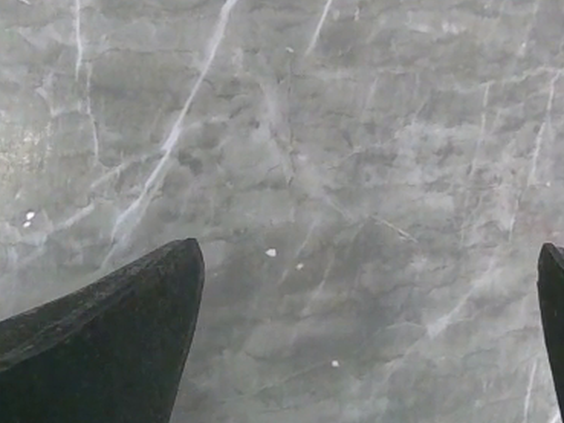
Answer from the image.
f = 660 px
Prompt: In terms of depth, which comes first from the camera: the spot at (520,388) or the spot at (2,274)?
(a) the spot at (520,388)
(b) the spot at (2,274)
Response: (b)

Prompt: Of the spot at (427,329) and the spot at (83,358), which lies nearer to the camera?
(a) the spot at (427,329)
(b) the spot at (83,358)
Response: (b)

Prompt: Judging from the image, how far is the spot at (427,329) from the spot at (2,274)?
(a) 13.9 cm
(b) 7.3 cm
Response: (a)

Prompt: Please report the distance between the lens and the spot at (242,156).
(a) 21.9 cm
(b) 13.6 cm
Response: (a)

